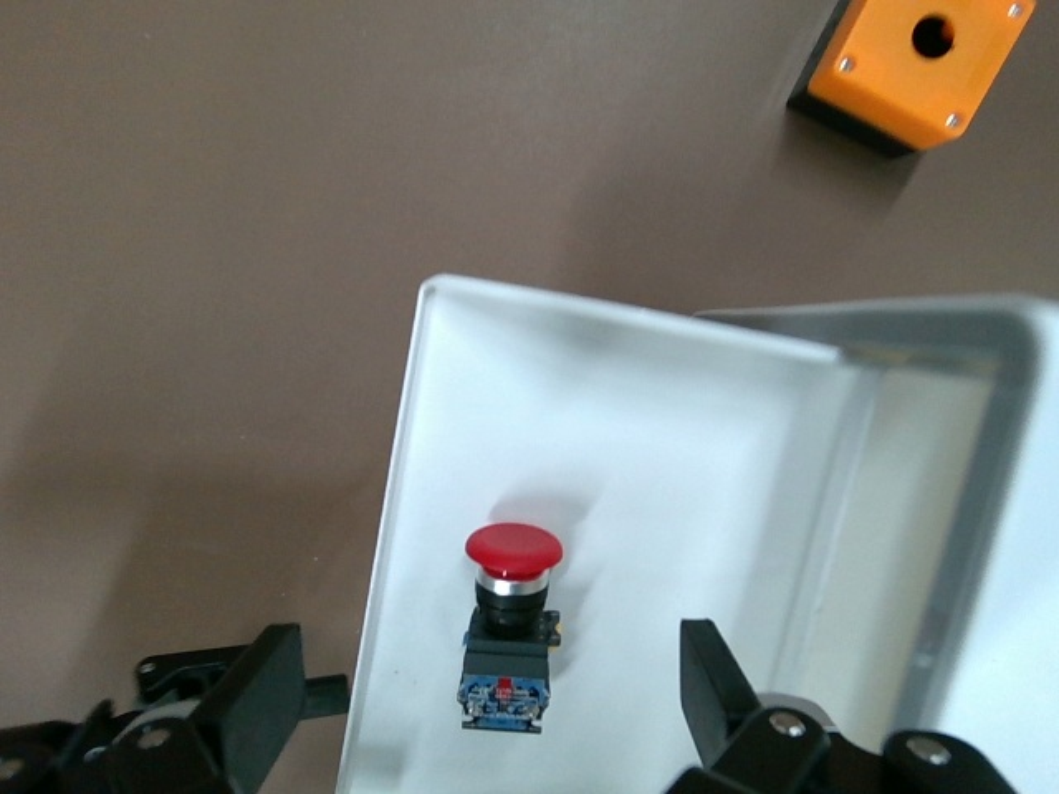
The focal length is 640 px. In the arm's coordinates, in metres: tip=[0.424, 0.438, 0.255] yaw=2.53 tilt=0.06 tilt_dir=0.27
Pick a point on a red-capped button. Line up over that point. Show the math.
Red-capped button: pixel (517, 553)
Going straight down, the gripper lands at: (514, 500)
Gap right in the picture ≈ 0.003 m
Gap up in the picture ≈ -0.011 m
Picture right, in the arm's axes = (cos(yaw), sin(yaw)) = (cos(2.53), sin(2.53)) = (-0.819, 0.574)
Picture up, in the arm's axes = (-sin(yaw), cos(yaw)) = (-0.574, -0.819)
Move = gap right × picture right + gap up × picture up = 0.003 × (-0.819, 0.574) + (-0.011) × (-0.574, -0.819) = (0.004, 0.011) m
Goal = tip + move = (0.424, 0.438) + (0.004, 0.011) = (0.428, 0.449) m
Distance to move = √(0.004² + 0.011²) = 0.012 m
Lined up before moving (within 0.02 m)? 0.012 < 0.02, so yes
